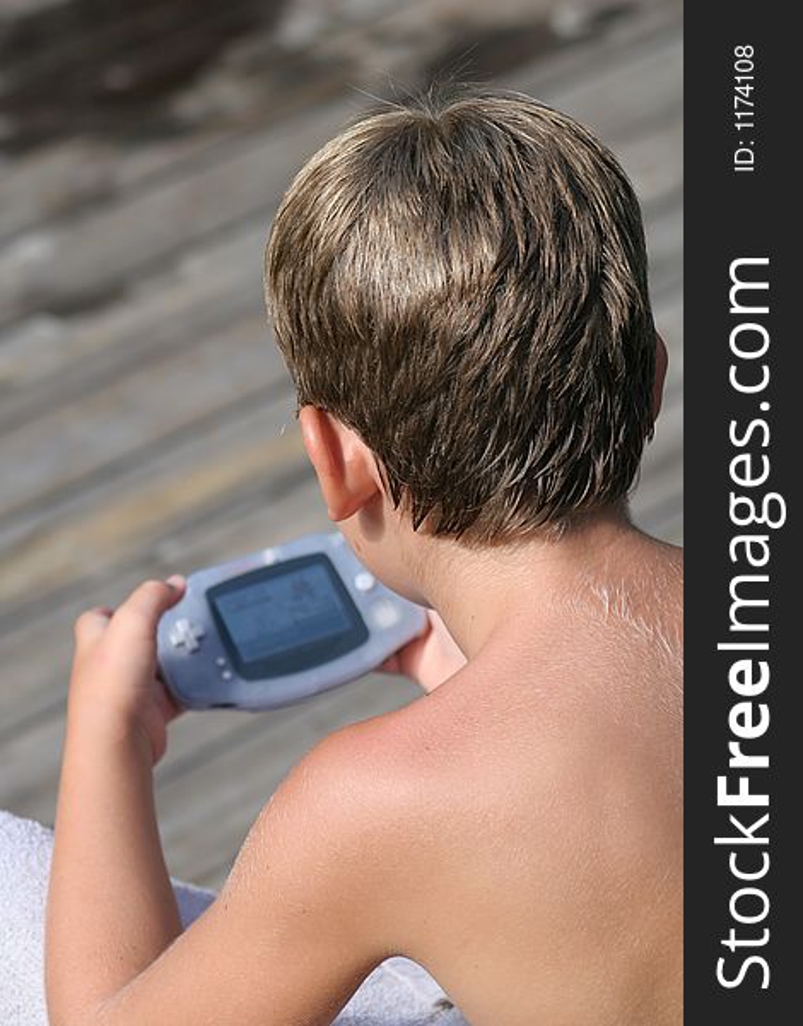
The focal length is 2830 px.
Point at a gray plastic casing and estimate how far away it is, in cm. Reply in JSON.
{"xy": [274, 693], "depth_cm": 138.1}
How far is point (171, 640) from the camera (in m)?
1.367
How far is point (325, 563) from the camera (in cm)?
141.8
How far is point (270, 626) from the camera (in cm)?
138.6
